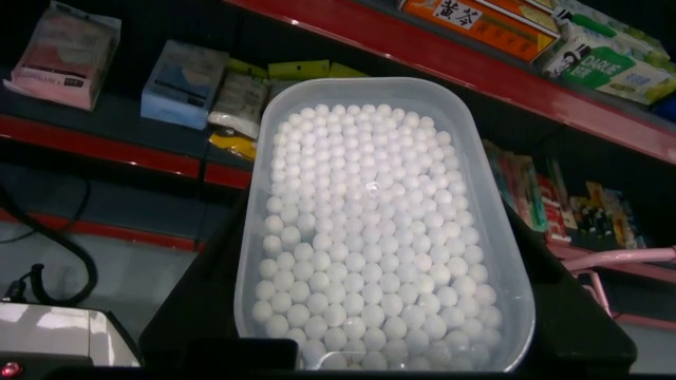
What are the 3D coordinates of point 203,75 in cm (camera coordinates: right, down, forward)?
(-26.9, -23.9, 71.9)

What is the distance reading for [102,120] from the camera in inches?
25.57

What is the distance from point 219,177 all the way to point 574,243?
0.947m

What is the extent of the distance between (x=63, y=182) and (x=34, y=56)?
45.9 cm

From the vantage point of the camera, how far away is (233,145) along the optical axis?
0.715 metres

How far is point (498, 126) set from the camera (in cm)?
94.5

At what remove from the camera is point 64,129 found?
2.057 feet

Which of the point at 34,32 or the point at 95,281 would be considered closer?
the point at 34,32

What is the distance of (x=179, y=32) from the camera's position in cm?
76.1

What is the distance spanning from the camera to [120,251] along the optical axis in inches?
41.28

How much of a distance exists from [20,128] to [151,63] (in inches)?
10.19

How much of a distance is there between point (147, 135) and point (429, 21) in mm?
551

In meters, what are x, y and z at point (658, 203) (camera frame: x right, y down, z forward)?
(1.103, 0.042, 1.159)

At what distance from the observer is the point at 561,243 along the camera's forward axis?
36.66 inches

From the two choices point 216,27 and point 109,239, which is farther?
point 109,239

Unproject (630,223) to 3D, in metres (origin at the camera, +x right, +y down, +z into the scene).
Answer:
(0.927, 0.101, 1.068)

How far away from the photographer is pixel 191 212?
104.6 centimetres

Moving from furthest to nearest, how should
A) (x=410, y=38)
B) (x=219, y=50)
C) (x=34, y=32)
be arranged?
(x=219, y=50) → (x=34, y=32) → (x=410, y=38)

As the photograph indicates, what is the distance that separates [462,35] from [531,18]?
3.09 inches

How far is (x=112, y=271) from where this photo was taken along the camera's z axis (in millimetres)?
1026

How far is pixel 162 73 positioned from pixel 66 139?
21.2cm

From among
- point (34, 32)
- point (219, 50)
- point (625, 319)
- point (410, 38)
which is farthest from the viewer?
point (625, 319)

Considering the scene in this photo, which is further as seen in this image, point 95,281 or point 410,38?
point 95,281
